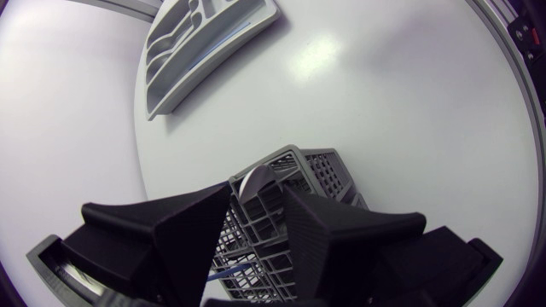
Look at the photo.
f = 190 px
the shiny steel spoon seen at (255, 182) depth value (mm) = 119
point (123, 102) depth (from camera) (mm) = 594
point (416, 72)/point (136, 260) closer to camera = point (136, 260)
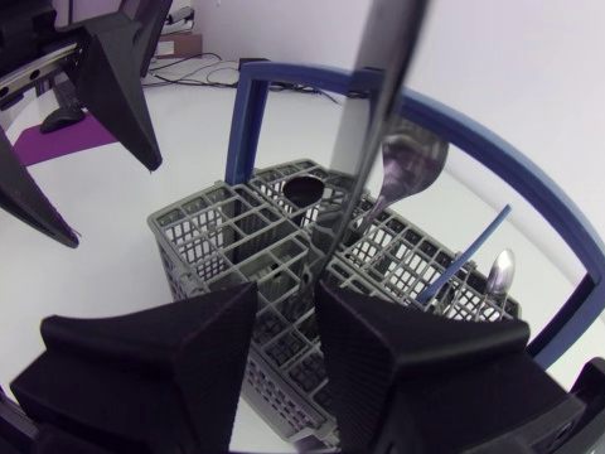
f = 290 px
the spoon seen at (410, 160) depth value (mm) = 141
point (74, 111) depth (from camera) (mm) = 486
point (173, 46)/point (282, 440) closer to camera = point (282, 440)
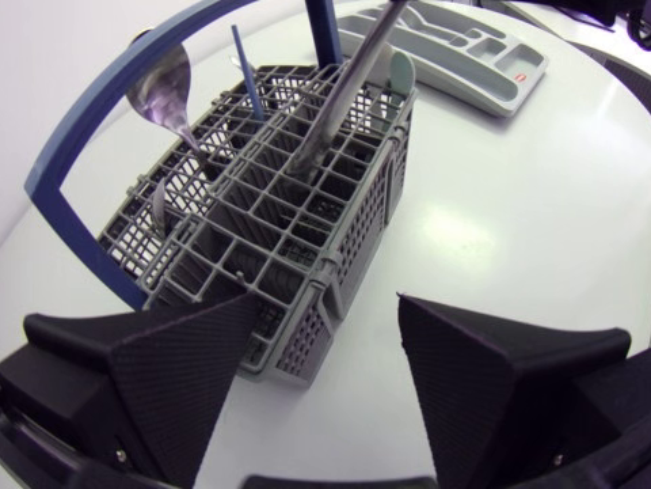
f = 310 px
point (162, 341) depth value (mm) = 56
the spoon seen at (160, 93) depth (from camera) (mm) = 136
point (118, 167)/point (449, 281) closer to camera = point (449, 281)
